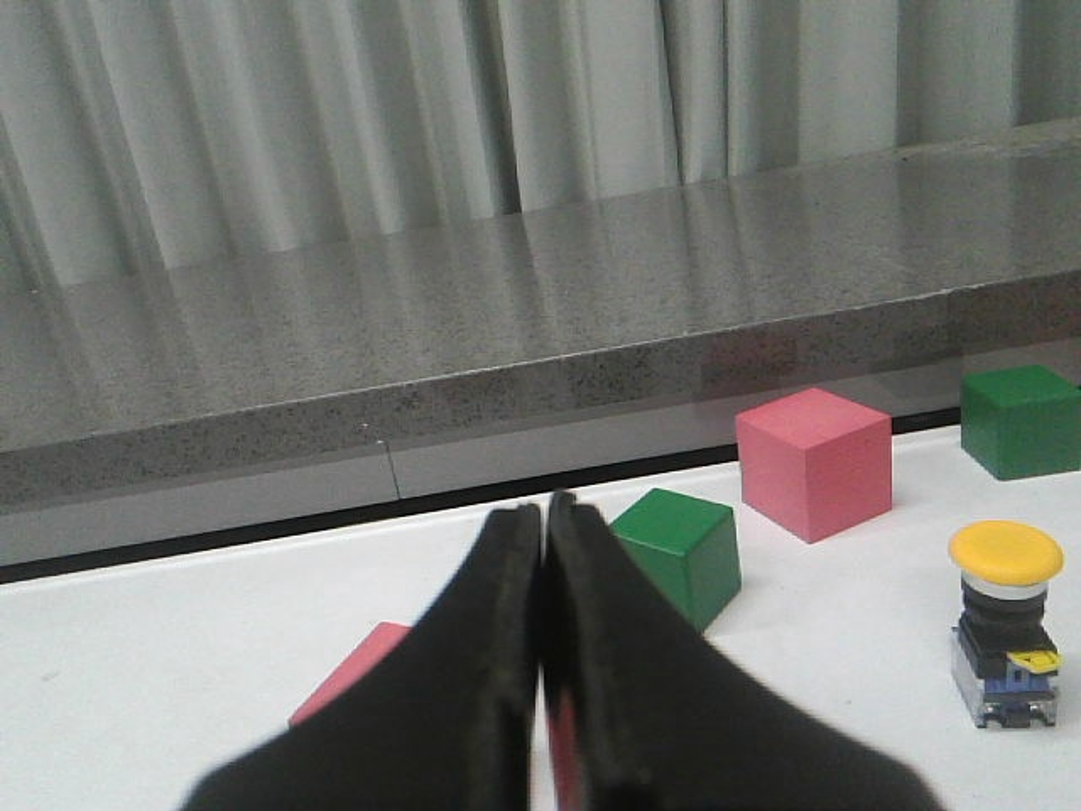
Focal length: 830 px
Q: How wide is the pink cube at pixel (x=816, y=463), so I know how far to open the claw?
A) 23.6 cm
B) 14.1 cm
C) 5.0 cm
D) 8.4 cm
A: D
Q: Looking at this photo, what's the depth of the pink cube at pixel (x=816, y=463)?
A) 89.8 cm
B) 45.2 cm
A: B
